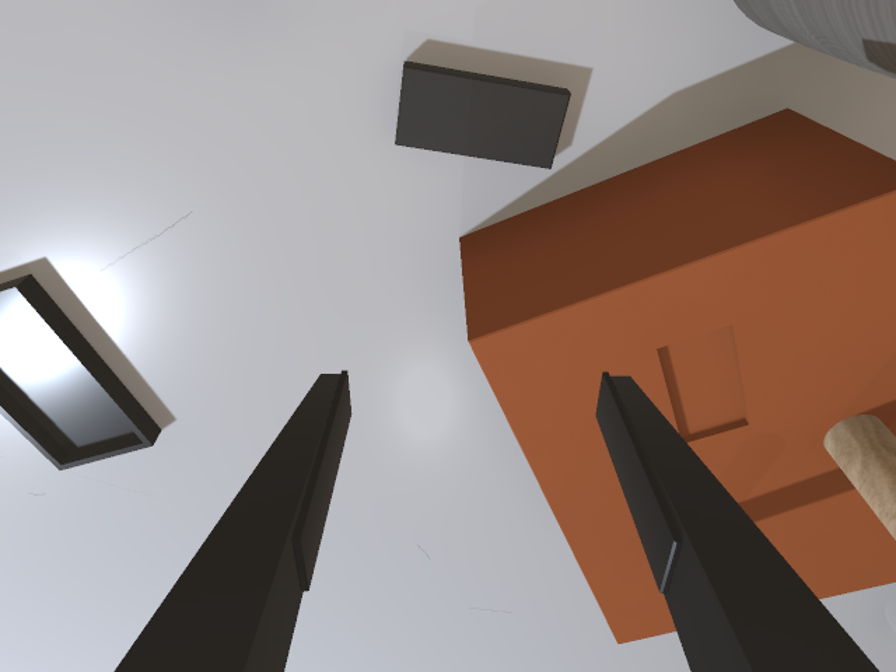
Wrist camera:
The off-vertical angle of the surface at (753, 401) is 88 degrees.
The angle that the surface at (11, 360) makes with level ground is 0 degrees.
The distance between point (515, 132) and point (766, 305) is 0.100 m.
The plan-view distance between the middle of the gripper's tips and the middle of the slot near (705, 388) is 0.093 m.
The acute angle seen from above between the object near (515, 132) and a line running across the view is 9 degrees.
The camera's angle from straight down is 35 degrees.
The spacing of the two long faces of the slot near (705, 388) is 0.023 m.
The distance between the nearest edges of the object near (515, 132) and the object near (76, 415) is 0.165 m.
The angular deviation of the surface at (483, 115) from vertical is 90 degrees.
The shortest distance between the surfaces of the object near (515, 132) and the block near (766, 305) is 0.016 m.
